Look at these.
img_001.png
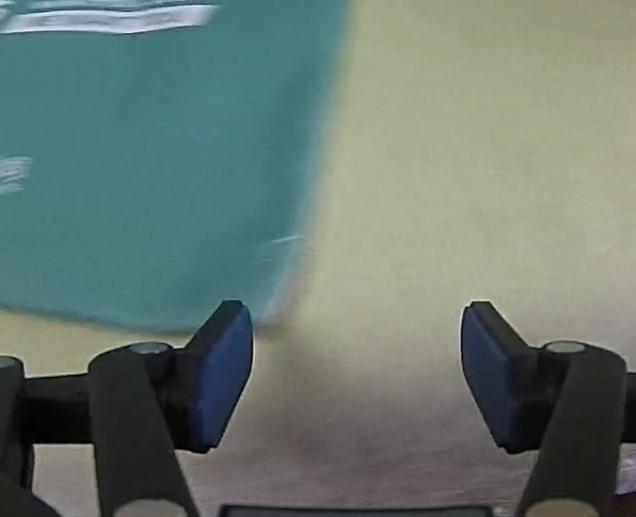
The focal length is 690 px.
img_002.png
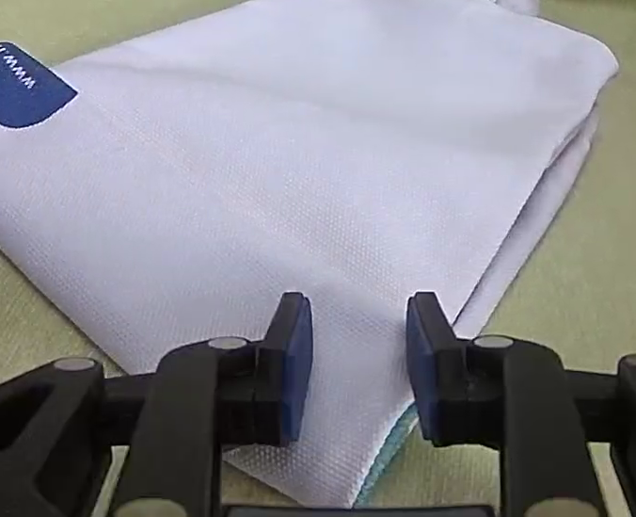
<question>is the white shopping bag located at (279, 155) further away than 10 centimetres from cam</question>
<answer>yes</answer>
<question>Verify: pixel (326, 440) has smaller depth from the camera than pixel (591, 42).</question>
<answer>yes</answer>
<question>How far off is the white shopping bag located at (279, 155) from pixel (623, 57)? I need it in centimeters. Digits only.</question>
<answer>42.8</answer>
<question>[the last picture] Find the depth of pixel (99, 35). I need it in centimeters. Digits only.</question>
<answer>28.4</answer>
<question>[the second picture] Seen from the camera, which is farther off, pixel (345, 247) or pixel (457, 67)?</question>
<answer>pixel (457, 67)</answer>
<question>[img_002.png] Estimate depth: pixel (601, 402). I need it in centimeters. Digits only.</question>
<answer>8.8</answer>
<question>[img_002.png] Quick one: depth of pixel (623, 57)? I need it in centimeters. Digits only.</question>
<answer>50.8</answer>
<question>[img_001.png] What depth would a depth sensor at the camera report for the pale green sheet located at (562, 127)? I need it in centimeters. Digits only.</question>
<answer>23.5</answer>
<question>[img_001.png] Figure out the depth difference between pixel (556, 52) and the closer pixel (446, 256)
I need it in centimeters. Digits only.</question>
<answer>3.7</answer>
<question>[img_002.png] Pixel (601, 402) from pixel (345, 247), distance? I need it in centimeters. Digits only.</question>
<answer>9.4</answer>
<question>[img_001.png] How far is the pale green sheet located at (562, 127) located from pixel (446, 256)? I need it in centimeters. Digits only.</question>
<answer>6.7</answer>
